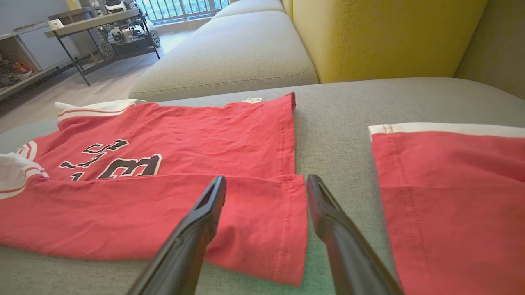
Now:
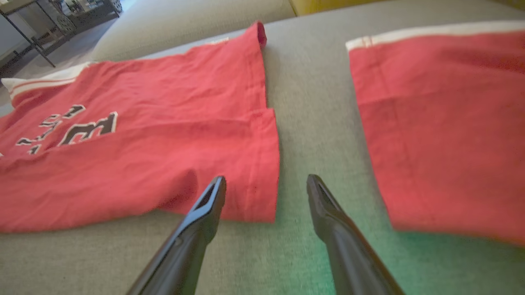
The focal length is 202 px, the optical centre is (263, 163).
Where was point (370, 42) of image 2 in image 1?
[391, 130]
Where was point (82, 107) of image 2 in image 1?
[126, 142]
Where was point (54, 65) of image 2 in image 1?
[89, 84]
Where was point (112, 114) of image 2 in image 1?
[156, 155]
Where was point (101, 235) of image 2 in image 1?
[133, 272]
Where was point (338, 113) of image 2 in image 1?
[359, 184]
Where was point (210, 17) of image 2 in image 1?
[243, 71]
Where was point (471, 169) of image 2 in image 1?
[478, 261]
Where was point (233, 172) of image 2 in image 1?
[266, 233]
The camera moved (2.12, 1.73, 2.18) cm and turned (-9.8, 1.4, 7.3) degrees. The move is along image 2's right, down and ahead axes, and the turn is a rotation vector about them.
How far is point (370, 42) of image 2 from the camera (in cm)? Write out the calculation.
Same point in image 1: (391, 130)
Lens distortion: small
Without the rotation = (391, 130) rotated by (9.8, -1.4, -7.3) degrees = (383, 77)
Parallax in y = 77 - 42 = 35 px
Pixels from centre = 77 - 163 = -86 px
Depth = (focal length · move down - pixels from centre · move ahead) / parallax = (202 · 1.73 - (-86) · 2.18) / 35 = (349.46 - (-187.48)) / 35 = 536.94 / 35 = 15.3 cm
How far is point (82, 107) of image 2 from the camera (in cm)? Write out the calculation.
Same point in image 1: (126, 142)
Lens distortion: too large to triangulate
Depth by eye ≈ 22.3 cm
